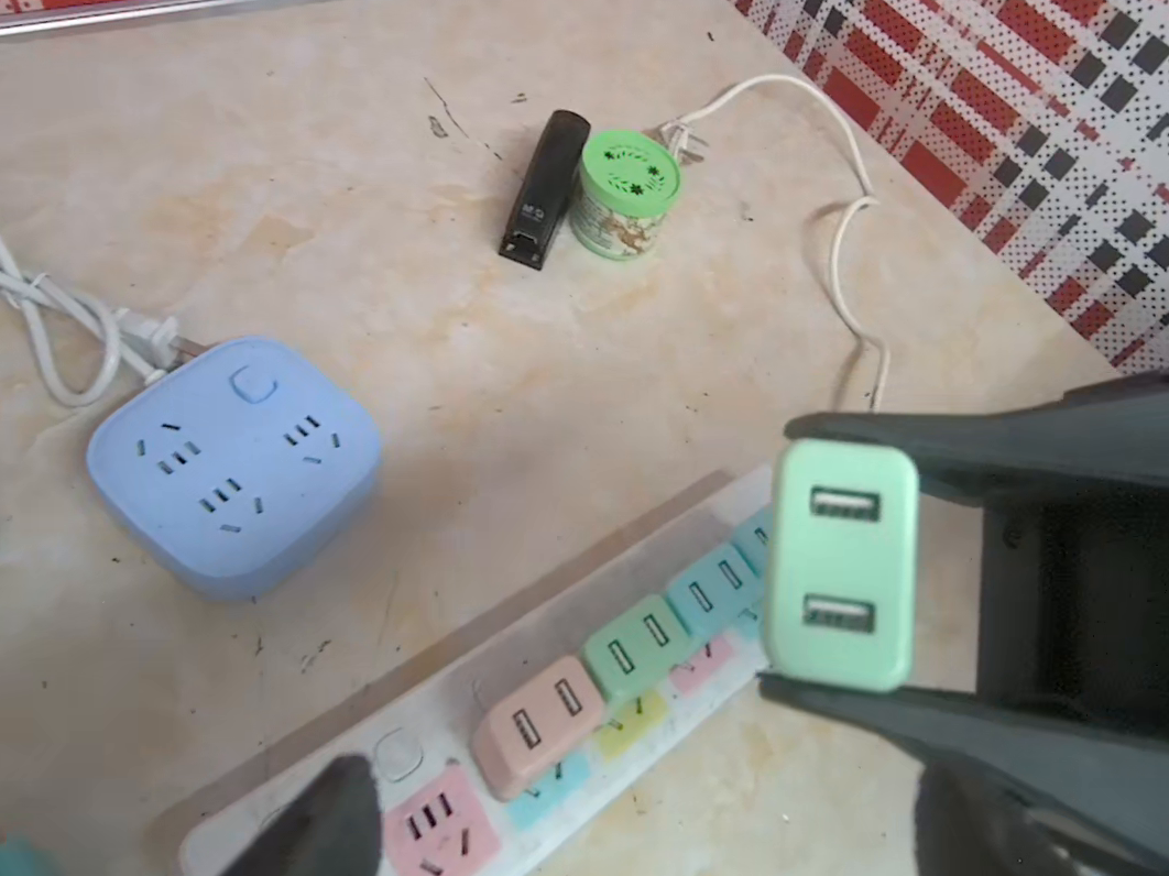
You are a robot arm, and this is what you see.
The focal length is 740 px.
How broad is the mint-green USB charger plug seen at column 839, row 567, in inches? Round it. 1 inch
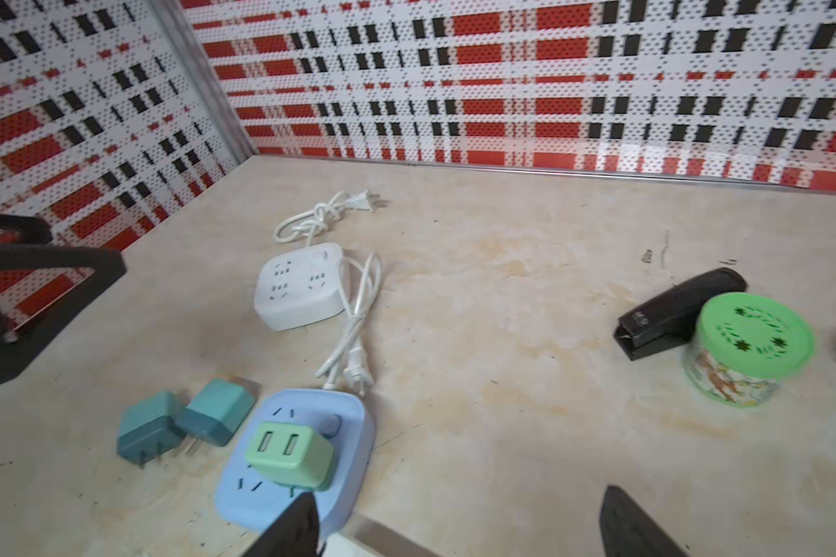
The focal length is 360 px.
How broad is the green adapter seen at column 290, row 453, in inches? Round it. 2 inches
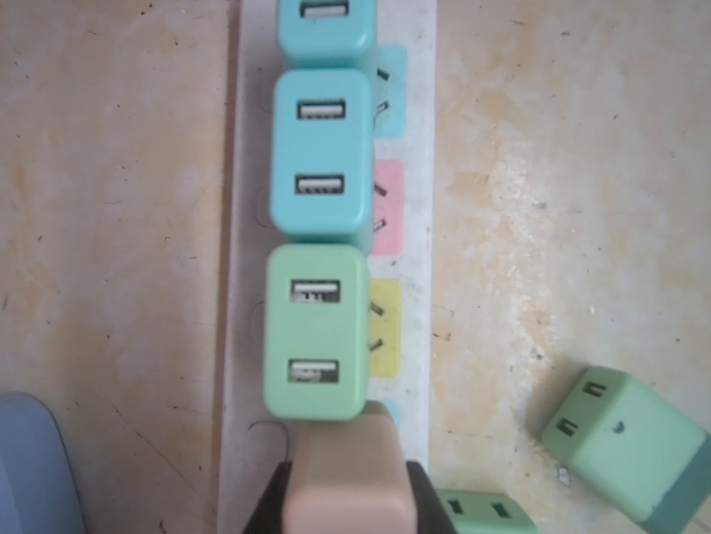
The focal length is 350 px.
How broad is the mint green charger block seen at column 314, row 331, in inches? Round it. 1 inch
